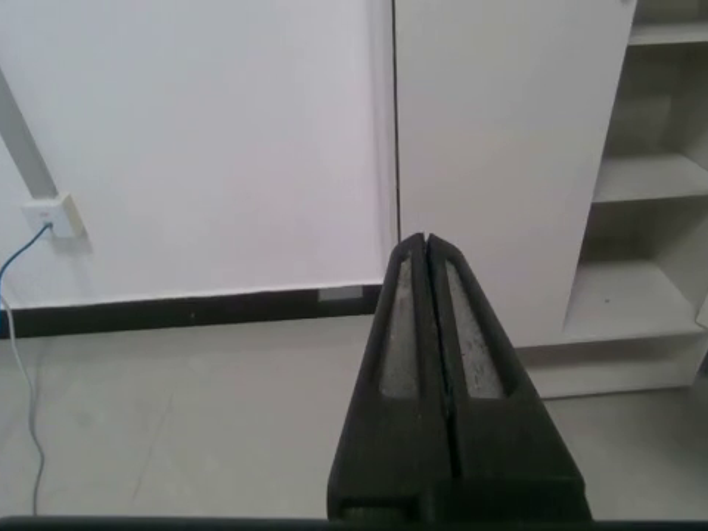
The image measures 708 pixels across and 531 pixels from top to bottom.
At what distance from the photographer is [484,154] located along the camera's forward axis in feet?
1.565

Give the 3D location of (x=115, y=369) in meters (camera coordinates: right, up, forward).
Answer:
(-0.387, -0.169, 0.800)

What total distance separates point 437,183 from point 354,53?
0.260 meters

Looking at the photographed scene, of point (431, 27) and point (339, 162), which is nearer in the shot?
point (431, 27)

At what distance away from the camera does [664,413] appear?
683 mm

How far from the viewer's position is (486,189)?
499 mm

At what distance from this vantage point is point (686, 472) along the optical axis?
2.011ft

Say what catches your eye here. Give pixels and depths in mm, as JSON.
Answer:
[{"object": "cabinet", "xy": [506, 162], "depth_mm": 483}]

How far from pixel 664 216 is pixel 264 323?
2.193 ft

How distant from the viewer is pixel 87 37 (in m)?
0.628

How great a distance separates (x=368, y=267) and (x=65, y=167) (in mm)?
471

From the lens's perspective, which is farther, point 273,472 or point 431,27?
point 273,472

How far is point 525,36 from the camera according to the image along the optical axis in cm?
41.7

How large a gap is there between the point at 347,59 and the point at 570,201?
0.345 m

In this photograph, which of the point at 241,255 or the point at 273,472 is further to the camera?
the point at 241,255

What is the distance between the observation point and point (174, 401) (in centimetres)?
74.7

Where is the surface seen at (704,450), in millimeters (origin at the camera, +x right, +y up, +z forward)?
(494, -262, 637)

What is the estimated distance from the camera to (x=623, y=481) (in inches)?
23.90
